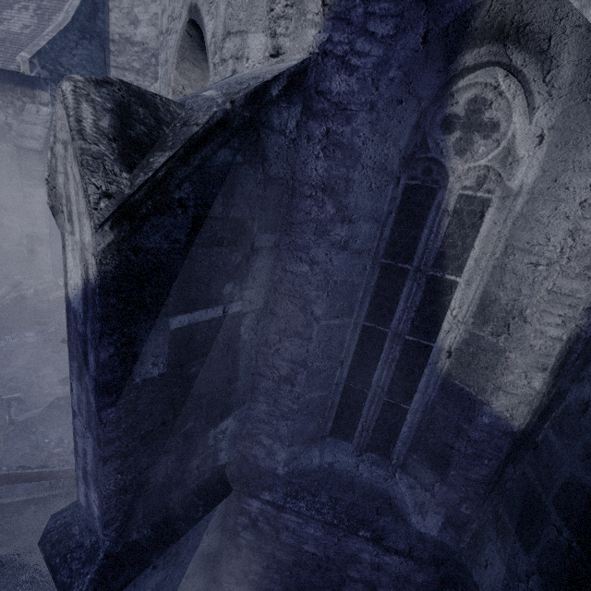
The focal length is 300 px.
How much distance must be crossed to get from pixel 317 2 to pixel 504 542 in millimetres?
3931

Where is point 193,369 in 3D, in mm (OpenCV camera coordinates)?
(-719, 524, 2082)

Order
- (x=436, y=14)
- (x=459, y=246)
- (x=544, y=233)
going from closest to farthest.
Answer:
(x=436, y=14), (x=544, y=233), (x=459, y=246)

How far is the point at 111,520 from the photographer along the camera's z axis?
201 centimetres

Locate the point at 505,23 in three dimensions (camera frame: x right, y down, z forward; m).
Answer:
(1.23, -1.59, 1.73)

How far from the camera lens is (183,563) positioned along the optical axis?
2.78m

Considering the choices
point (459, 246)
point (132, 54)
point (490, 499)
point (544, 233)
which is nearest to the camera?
point (544, 233)

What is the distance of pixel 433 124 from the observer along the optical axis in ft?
6.87

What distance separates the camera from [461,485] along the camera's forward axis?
99.4 inches

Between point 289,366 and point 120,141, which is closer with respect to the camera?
point 120,141

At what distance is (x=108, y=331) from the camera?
59.7 inches

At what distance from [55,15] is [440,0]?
46.9ft

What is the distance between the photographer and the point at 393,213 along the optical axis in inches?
90.9

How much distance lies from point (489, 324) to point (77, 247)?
270 cm

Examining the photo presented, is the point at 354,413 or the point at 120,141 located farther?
the point at 354,413

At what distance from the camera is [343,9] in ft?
5.88

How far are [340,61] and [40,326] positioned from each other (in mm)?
10462

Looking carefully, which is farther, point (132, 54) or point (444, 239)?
point (132, 54)

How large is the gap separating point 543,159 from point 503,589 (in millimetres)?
2990

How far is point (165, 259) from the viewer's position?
161 centimetres

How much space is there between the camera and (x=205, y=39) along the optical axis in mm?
2461

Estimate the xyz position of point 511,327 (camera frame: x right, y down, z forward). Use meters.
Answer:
(1.53, 0.23, 2.10)

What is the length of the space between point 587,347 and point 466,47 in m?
2.08
